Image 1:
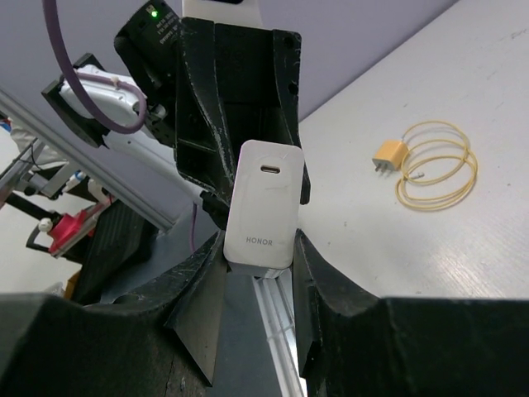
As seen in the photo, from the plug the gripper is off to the left.
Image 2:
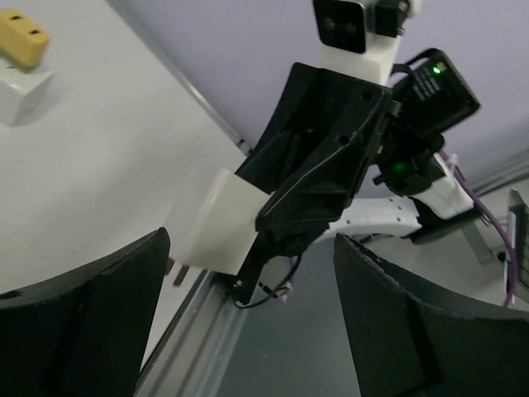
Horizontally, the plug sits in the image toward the left.
